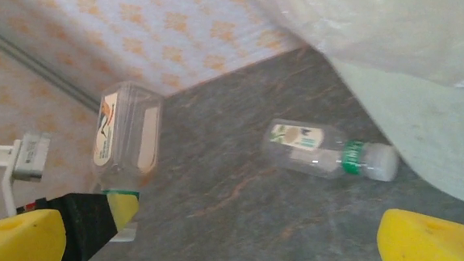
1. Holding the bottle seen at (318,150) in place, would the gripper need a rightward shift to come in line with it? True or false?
True.
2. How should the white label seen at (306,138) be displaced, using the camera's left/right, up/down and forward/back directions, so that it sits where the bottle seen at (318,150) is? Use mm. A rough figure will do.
Right by 10 millimeters; down by 13 millimeters; back by 16 millimeters.
